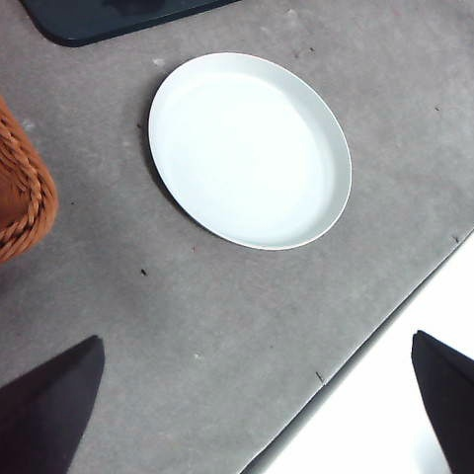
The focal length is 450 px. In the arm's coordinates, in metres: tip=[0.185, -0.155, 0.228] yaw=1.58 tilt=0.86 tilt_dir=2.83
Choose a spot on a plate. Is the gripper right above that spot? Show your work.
Plate: pixel (250, 152)
Where the gripper would land: (155, 409)
Error right in the image ≈ 0.061 m
Error up in the image ≈ 0.213 m
Image right, in the arm's axes = (cos(yaw), sin(yaw)) = (cos(1.58), sin(1.58)) = (-0.009, 1.000)
Image up, in the arm's axes = (-sin(yaw), cos(yaw)) = (-1.000, -0.009)
Move = error right × image right + error up × image up = 0.061 × (-0.009, 1.000) + 0.213 × (-1.000, -0.009) = (-0.214, 0.059) m
Goal = tip + move = (0.185, -0.155) + (-0.214, 0.059) = (-0.029, -0.096) m
Distance to move = √((-0.214)² + 0.059²) = 0.222 m
Lined up (within 0.02 m)? 0.222 ≥ 0.02, so no
